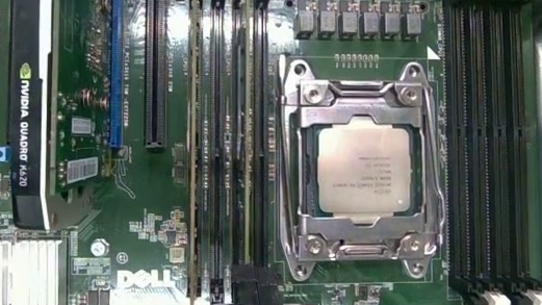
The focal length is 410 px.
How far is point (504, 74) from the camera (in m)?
0.201
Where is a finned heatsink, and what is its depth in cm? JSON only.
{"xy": [6, 287], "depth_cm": 17.5}
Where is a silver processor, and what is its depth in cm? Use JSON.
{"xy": [365, 167], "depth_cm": 18.8}
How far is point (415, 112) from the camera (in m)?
0.192
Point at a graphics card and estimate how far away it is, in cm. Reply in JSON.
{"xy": [32, 79], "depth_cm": 12.2}
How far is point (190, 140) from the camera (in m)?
0.184
